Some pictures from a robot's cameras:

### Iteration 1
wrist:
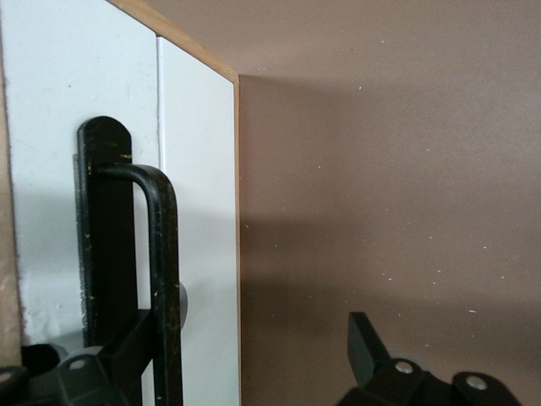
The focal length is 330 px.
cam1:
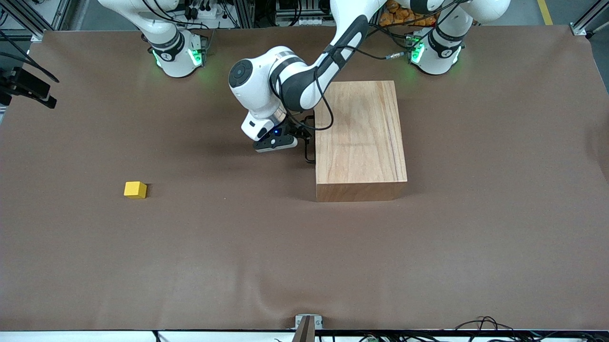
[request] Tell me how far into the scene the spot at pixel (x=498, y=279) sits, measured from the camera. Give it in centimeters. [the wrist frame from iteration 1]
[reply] roughly 23.9 cm

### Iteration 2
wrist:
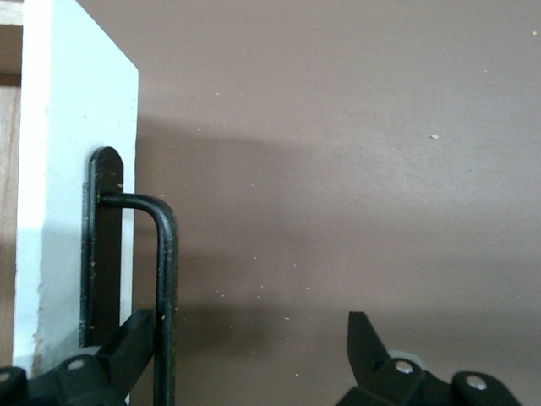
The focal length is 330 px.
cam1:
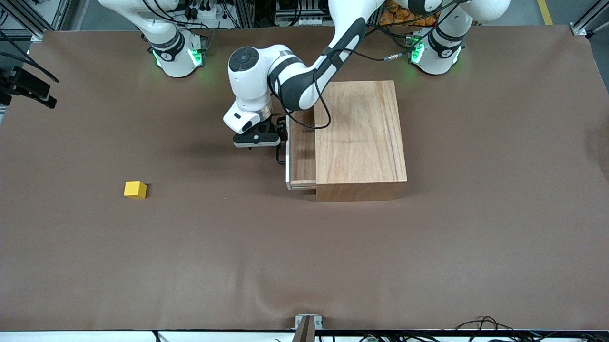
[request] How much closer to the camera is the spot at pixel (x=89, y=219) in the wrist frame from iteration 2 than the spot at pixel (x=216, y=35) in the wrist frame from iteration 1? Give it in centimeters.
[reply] 15.3 cm
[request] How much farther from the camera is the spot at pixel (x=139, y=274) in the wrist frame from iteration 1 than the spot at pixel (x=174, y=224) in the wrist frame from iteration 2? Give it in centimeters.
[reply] 2.3 cm
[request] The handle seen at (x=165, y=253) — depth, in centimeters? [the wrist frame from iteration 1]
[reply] roughly 13.8 cm
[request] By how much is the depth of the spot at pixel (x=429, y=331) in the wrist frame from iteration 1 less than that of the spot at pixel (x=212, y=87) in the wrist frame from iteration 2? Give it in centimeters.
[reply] 4.7 cm
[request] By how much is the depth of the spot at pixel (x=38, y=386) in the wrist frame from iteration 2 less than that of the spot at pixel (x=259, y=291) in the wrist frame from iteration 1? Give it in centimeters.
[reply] 19.9 cm
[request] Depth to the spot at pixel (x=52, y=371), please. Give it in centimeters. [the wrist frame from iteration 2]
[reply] roughly 10.5 cm
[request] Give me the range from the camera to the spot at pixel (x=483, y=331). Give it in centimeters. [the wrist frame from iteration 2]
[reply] roughly 30.2 cm
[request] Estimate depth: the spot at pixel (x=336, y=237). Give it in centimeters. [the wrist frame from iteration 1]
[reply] roughly 27.4 cm
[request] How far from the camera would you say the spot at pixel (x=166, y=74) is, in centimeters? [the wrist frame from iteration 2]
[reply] roughly 30.3 cm
